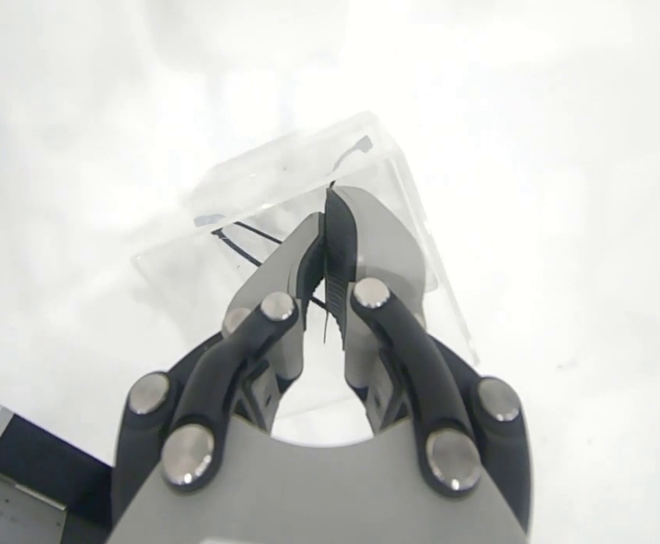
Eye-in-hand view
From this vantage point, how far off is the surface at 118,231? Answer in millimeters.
It's about 155 millimeters away.

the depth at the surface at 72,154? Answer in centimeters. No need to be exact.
About 13 centimeters.

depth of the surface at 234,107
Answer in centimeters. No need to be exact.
Roughly 12 centimeters from the viewpoint.

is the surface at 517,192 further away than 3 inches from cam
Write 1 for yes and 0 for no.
1

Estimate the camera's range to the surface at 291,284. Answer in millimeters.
Depth: 96 millimeters.

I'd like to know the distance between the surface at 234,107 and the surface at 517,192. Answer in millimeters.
Around 120 millimeters, point to point.

